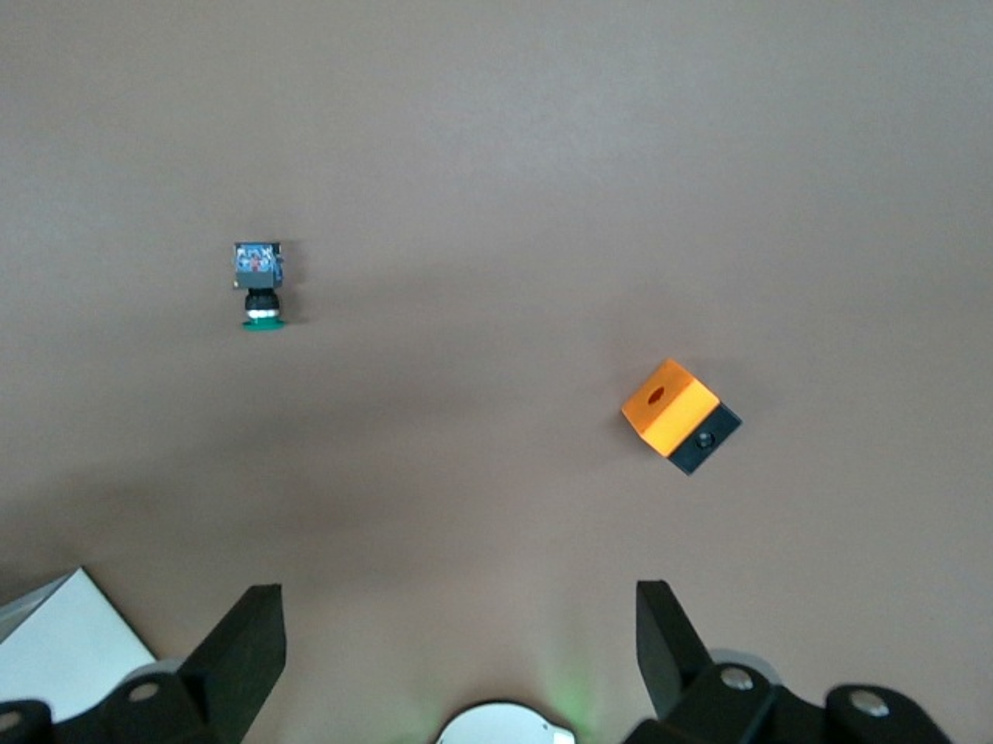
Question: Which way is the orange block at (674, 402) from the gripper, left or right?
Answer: right

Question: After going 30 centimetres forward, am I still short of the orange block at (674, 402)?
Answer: yes

